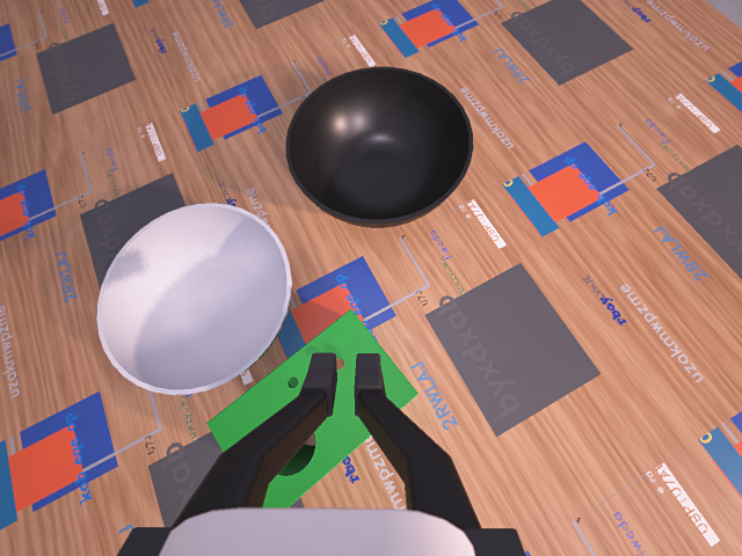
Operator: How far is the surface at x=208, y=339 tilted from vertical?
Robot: 89°.
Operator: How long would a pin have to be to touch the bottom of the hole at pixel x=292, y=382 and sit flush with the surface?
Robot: 0.4 centimetres.
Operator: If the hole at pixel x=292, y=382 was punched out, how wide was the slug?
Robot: 0.6 centimetres.
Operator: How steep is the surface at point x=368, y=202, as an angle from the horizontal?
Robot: 5°.
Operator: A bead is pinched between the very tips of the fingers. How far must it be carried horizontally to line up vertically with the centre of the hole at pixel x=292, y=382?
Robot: 3.6 centimetres.
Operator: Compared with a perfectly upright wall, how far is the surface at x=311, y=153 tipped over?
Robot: 31°.
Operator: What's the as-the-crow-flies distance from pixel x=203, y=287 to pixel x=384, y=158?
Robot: 19.1 centimetres.
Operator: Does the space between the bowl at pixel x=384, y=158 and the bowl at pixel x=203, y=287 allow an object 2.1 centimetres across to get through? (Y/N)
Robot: Y.
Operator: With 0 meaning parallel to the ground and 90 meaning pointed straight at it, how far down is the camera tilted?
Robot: 74°.
